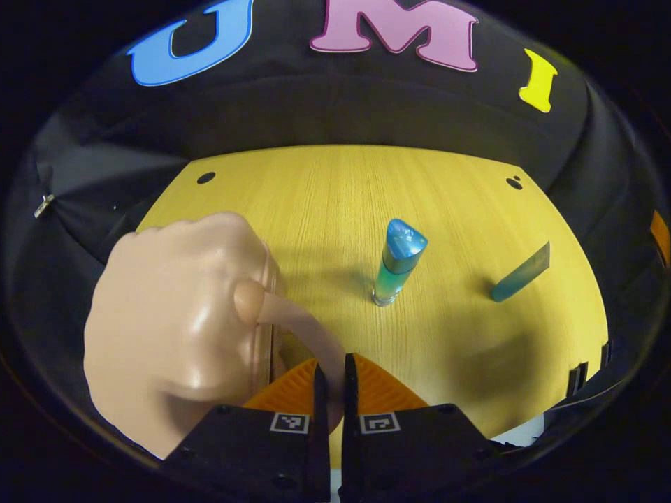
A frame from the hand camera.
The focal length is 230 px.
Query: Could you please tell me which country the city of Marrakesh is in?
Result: Morocco.
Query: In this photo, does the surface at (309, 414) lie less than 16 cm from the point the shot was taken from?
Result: Yes
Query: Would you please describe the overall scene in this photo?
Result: The photo looks down on a light wood-grain table surrounded by black fabric, with large colourful letters along the top. A bulky beige object, a small bottle and a thin upright item stand on the table. The dark and orange jaws of a gripper reach in from the bottom and appear to be holding part of the beige object.
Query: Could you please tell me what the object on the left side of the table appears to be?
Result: It appears to be a bulky, beige object with a smooth, shiny surface and a tube-like strap or handle.
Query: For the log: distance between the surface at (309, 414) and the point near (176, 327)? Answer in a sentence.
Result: From the surface at (309, 414) to the point near (176, 327) it is 9.1 cm.
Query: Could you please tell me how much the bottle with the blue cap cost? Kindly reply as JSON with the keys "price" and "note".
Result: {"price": null, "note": "I'm sorry, but the price can't be determined from the photo."}
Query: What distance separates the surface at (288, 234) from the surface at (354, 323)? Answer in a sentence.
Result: Taking depth into account, the surface at (288, 234) and the surface at (354, 323) are 20.3 cm apart.
